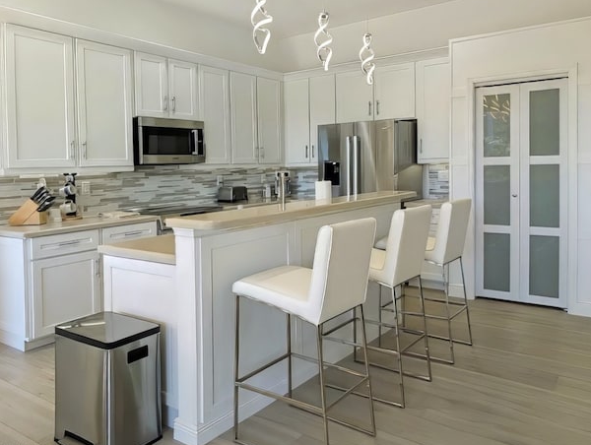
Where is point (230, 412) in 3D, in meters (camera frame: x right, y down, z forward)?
(-0.32, 0.93, 2.52)

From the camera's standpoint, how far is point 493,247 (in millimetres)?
4788

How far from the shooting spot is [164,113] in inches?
190

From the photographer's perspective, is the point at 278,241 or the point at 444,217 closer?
the point at 278,241

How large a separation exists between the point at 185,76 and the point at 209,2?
787 millimetres

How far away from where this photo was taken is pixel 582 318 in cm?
422

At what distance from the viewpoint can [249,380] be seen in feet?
8.63

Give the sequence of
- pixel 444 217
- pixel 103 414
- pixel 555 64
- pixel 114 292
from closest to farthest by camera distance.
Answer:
pixel 103 414, pixel 114 292, pixel 444 217, pixel 555 64

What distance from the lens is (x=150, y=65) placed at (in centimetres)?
466

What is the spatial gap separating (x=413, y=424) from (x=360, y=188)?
11.2ft

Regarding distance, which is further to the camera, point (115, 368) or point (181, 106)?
point (181, 106)

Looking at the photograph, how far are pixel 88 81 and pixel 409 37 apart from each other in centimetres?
337

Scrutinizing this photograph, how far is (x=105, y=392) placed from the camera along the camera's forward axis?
218cm

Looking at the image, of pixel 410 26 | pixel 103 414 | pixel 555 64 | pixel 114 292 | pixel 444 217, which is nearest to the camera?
pixel 103 414

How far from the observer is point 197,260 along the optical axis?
2280mm

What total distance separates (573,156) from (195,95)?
3.49 meters

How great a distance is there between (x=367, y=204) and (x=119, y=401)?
1968mm

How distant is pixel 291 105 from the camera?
20.8 feet

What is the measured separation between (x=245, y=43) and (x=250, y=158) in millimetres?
1414

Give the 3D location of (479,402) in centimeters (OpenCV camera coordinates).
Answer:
(100, 98, 277)

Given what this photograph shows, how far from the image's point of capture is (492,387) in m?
2.95

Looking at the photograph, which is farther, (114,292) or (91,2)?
(91,2)

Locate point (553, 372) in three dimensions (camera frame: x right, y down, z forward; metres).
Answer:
(1.59, 0.92, 3.14)
